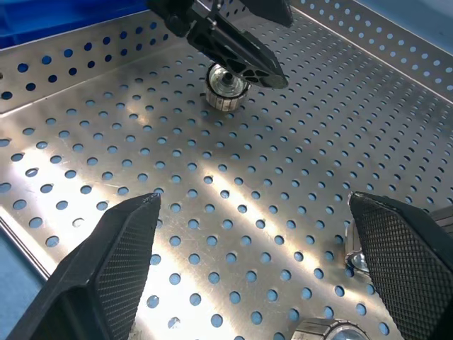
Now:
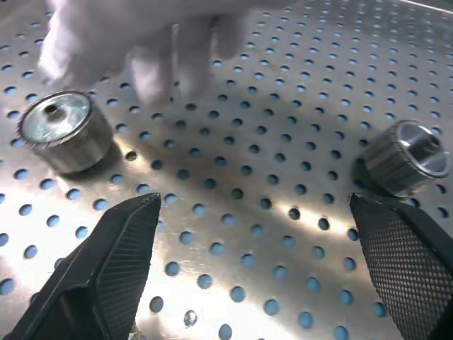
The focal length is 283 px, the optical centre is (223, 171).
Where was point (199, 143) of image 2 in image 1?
[308, 167]
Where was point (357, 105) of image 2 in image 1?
[427, 184]
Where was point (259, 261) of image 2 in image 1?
[336, 260]
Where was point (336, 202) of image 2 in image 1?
hidden
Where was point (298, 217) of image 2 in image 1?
hidden
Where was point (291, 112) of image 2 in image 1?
[377, 170]
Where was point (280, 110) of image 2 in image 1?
[369, 166]
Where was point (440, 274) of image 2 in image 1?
on the gripper
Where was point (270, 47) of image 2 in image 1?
[369, 119]
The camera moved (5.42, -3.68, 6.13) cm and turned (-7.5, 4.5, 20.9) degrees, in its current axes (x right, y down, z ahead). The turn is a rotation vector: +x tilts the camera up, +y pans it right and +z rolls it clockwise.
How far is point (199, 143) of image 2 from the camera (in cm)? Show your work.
In image 1: (308, 167)
Lens distortion: small
Corrected for the turn = (308, 167) rotated by (7.5, -4.5, -20.9) degrees = (272, 105)
Parallax in x = 272 - 199 = 73 px
Pixels from centre = 272 - 223 = 49 px
Depth = (focal length * move right - pixels from centre * move ahead) / parallax = (283 * 5.42 - 49 * 6.13) / 73 = (1533.86 - 300.37) / 73 = 1233.49 / 73 = 16.9 cm
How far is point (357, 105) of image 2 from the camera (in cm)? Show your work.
In image 1: (427, 184)
Lens distortion: small
Corrected for the turn = (427, 184) rotated by (7.5, -4.5, -20.9) degrees = (384, 80)
Parallax in x = 384 - 357 = 27 px
Pixels from centre = 384 - 223 = 161 px
Depth = (focal length * move right - pixels from centre * move ahead) / parallax = (283 * 5.42 - 161 * 6.13) / 27 = (1533.86 - 986.93) / 27 = 546.93 / 27 = 20.3 cm
